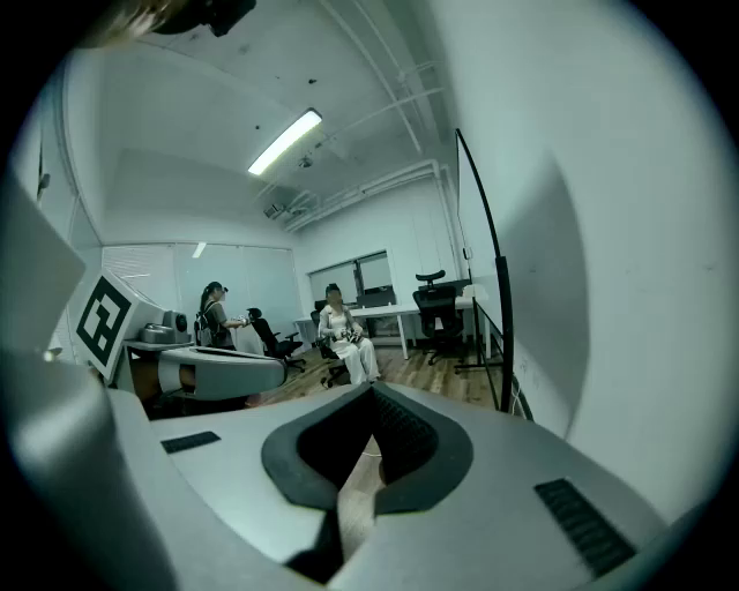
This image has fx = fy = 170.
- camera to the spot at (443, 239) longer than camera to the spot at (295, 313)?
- No.
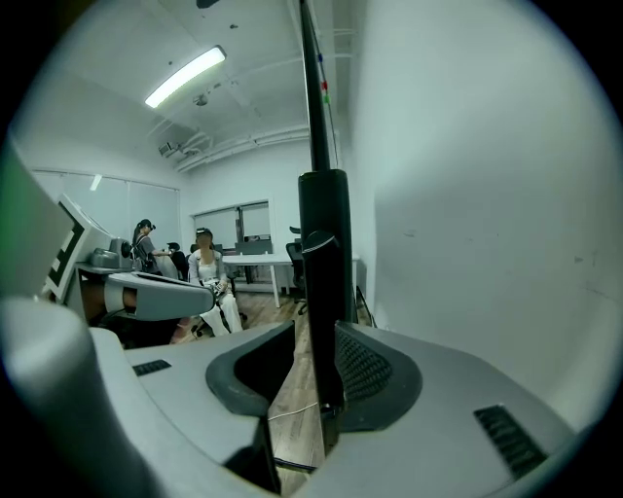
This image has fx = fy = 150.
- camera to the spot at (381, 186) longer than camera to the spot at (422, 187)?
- Yes.
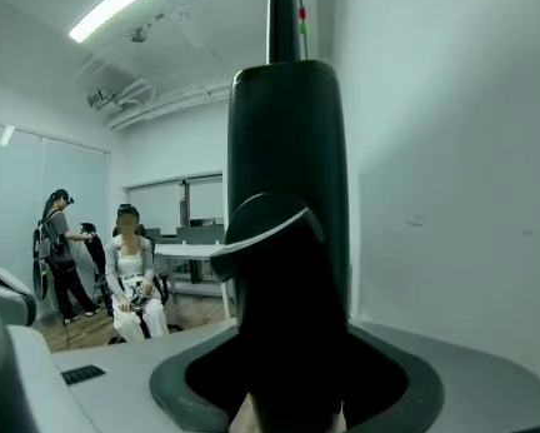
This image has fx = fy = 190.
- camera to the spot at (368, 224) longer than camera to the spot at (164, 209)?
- No.
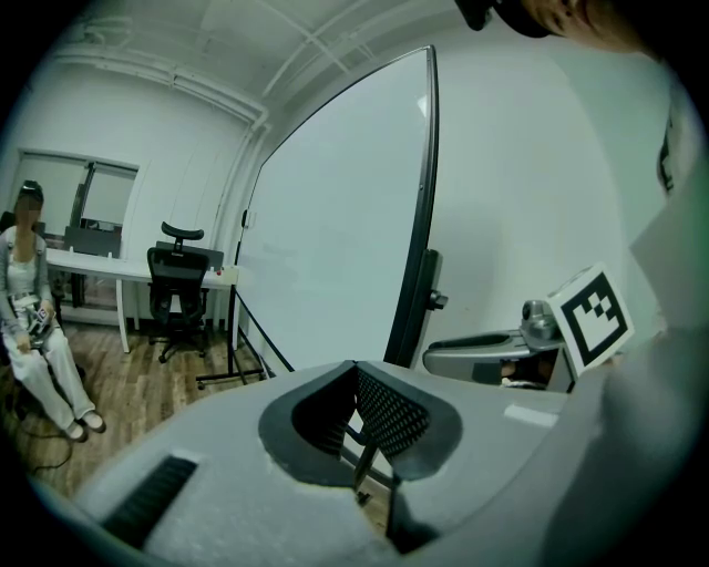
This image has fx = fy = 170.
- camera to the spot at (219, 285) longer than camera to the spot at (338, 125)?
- Yes.
